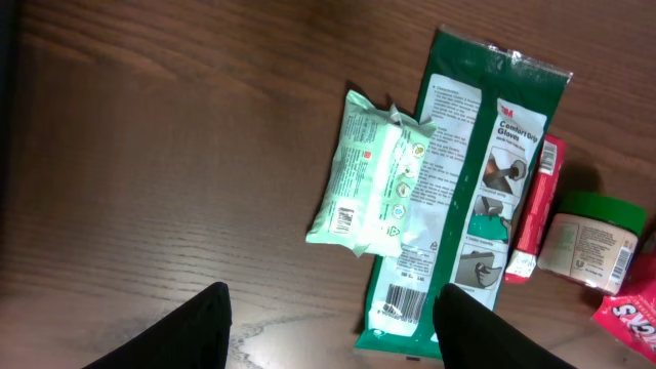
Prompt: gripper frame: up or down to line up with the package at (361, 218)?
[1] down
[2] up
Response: [1] down

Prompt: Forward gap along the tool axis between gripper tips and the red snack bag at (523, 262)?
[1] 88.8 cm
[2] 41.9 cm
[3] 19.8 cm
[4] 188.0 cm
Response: [3] 19.8 cm

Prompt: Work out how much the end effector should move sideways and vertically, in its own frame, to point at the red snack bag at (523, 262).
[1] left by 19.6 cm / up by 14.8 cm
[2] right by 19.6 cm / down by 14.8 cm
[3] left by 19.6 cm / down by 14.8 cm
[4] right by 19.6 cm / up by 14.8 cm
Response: [2] right by 19.6 cm / down by 14.8 cm

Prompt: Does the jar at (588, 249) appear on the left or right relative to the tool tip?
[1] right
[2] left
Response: [1] right

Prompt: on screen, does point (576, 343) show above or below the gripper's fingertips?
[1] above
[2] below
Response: [2] below

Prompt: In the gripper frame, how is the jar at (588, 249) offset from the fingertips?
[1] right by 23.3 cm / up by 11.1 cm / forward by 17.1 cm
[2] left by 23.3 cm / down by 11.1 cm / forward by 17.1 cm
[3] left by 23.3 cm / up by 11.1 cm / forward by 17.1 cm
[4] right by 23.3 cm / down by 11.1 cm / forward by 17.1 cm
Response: [4] right by 23.3 cm / down by 11.1 cm / forward by 17.1 cm

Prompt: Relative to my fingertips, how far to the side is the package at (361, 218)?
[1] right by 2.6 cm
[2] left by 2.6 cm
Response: [1] right by 2.6 cm

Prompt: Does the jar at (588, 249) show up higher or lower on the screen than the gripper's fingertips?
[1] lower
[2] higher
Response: [2] higher

